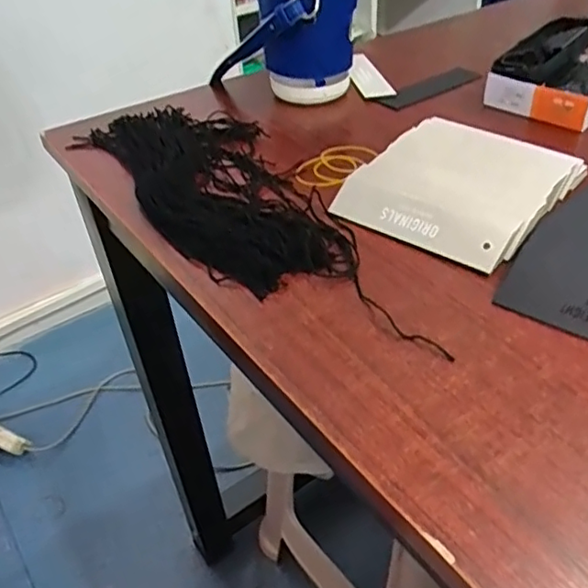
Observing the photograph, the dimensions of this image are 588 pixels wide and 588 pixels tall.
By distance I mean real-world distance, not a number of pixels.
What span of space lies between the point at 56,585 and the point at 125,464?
0.237 m

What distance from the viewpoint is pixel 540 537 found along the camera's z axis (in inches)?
9.43

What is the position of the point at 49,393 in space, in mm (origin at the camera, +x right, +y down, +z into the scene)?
(-532, 215, 1304)

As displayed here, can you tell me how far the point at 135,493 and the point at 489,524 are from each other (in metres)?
0.976

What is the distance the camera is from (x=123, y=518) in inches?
41.65

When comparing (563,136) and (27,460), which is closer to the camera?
(563,136)

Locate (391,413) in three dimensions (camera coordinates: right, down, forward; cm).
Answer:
(4.8, 5.8, 29.3)

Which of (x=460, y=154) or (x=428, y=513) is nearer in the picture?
(x=428, y=513)

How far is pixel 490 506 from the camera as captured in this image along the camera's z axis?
25.2 centimetres

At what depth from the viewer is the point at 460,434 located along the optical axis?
282 millimetres

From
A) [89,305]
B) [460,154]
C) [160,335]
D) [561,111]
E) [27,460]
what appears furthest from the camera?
[89,305]

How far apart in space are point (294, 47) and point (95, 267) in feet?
3.481

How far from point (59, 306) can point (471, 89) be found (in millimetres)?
1159

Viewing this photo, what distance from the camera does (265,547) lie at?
95.2cm

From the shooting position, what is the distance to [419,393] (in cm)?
30.4

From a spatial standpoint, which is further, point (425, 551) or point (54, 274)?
point (54, 274)

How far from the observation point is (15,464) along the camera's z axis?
1149 millimetres

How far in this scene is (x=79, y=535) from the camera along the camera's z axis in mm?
1043

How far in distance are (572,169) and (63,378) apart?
1.168 metres

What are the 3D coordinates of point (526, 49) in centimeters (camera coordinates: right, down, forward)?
(21.9, -23.1, 57.3)

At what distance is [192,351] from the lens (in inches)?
47.17

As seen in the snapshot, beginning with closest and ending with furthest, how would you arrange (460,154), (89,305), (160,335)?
(460,154) → (160,335) → (89,305)

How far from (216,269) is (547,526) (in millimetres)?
239
